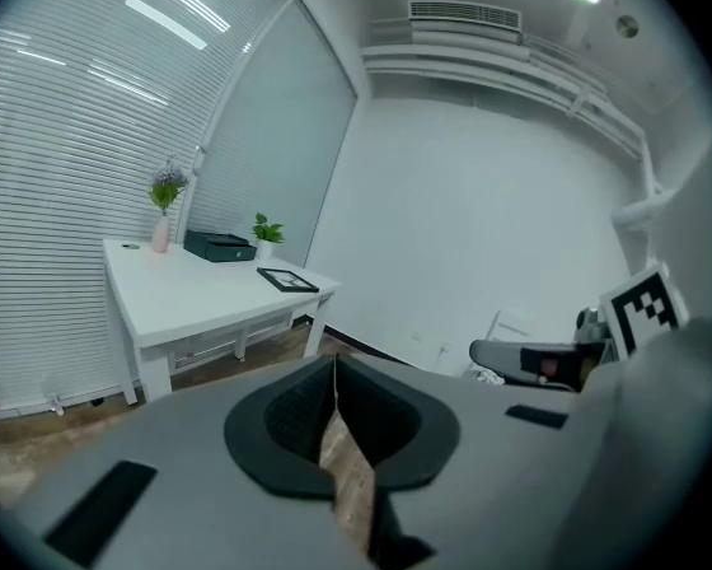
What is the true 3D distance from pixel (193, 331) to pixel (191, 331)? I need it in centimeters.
0.5 centimeters
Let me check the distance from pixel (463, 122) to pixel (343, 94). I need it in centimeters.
110.4 centimeters
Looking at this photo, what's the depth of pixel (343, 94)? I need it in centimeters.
113.4 centimeters
